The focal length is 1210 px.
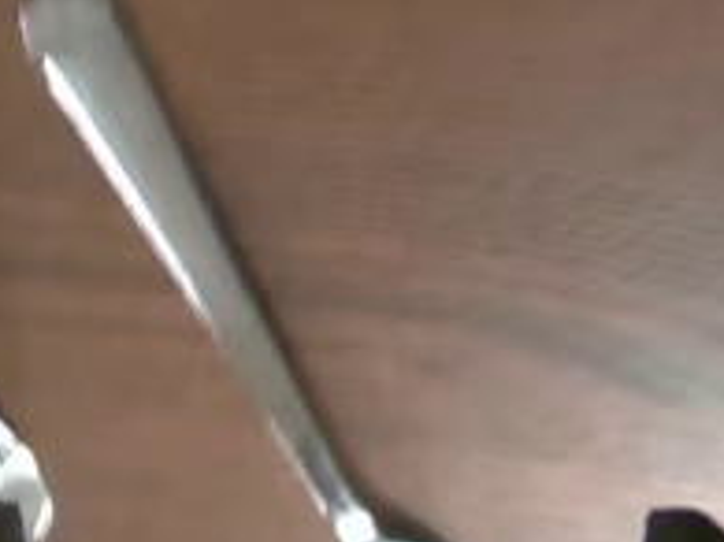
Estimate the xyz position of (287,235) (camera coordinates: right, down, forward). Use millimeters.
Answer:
(-14, -7, 224)

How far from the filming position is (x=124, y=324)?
23.4cm

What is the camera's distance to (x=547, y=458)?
0.785ft

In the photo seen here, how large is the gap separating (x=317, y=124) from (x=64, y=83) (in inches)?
1.84

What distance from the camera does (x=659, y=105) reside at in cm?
21.1

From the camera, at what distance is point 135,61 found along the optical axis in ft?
0.699

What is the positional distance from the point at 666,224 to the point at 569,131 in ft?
0.081

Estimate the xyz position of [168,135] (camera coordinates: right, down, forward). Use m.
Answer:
(-0.035, -0.025, 0.218)

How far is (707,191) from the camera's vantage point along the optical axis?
216mm

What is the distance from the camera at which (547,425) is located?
0.776 feet

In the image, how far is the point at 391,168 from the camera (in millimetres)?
218

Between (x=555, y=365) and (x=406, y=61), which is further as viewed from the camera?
(x=555, y=365)

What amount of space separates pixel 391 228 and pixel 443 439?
4.5 centimetres

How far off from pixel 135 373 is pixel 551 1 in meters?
0.106

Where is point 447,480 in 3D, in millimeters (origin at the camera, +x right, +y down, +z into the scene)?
(16, 40, 242)

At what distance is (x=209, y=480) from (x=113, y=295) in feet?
0.142

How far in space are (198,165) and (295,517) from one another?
2.97 inches

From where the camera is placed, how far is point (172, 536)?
0.251 meters

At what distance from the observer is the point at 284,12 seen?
0.208m
